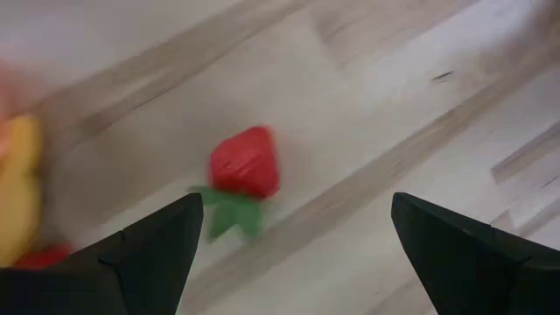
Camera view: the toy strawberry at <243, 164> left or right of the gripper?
left
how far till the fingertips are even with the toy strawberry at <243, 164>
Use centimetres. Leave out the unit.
1.0
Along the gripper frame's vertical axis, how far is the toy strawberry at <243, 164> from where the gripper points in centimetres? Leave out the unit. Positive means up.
1.2
